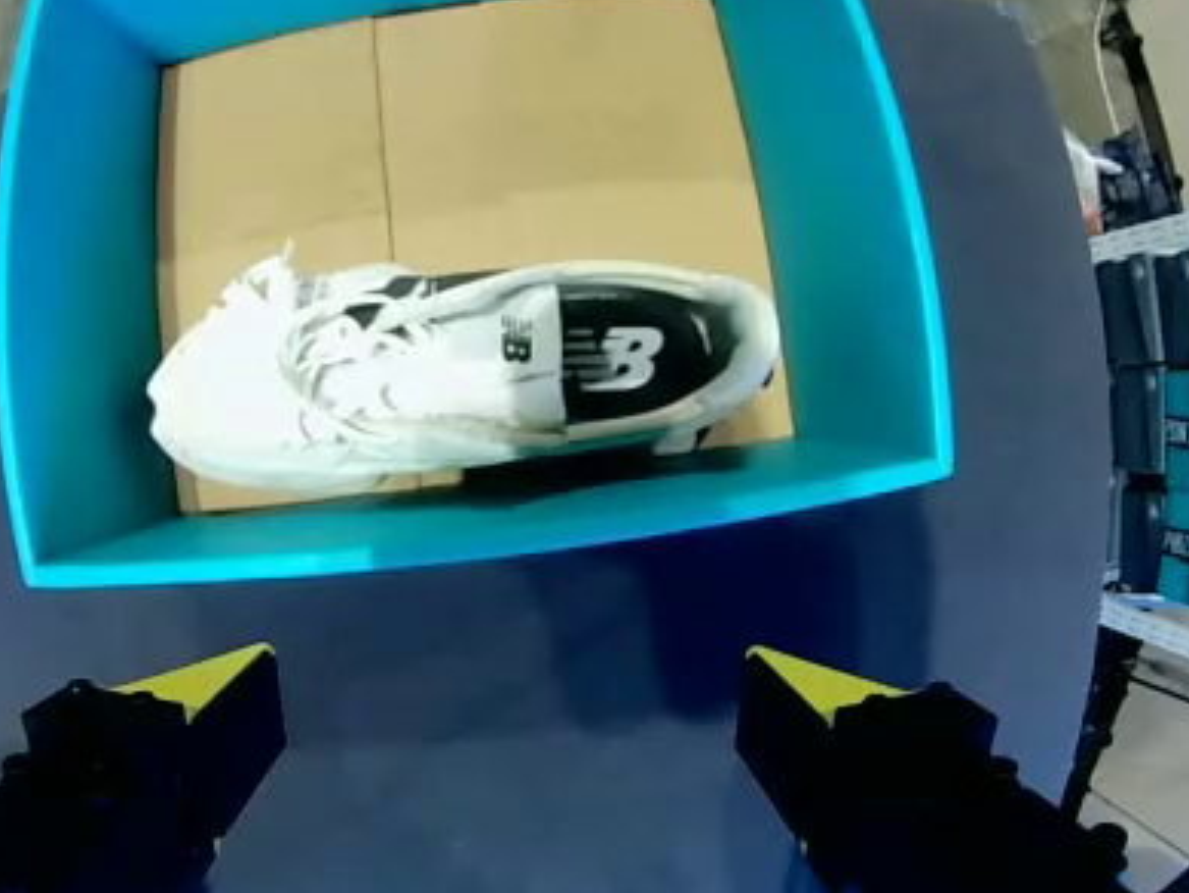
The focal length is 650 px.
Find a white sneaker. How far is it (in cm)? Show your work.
Location: (353, 377)
Edge pixels: (462, 467), (466, 278)
Apparent size = √((466 - 462)² + (467 - 278)²) = 189 px
Real size ≈ 7.2 cm
Depth = focal length × real size / apparent size = 650 × 7.2 / 189 = 24.8 cm
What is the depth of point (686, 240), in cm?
33.7
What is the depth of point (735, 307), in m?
0.225
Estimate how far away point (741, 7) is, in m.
0.297
